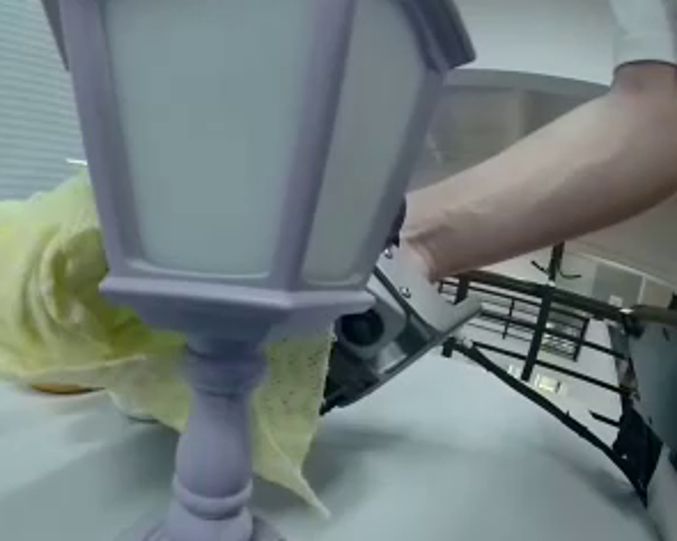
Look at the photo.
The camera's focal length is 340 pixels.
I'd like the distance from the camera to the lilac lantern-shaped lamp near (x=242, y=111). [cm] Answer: The distance between the lens and the lilac lantern-shaped lamp near (x=242, y=111) is 4.3 cm.
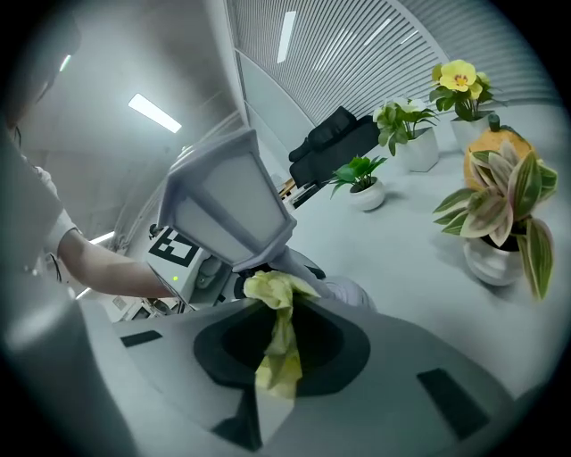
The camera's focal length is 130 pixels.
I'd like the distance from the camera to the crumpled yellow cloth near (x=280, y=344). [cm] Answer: The distance between the lens and the crumpled yellow cloth near (x=280, y=344) is 8.6 cm.
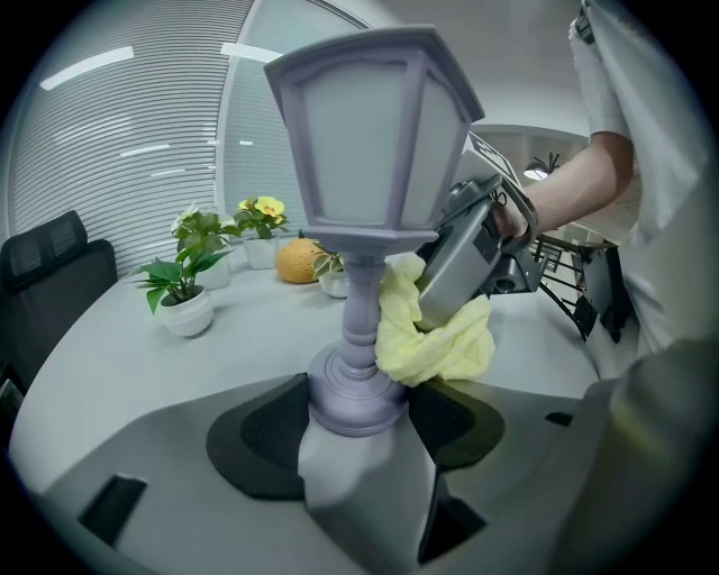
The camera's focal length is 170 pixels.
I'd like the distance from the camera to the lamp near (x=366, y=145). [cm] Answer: The distance between the lens and the lamp near (x=366, y=145) is 3.5 cm.
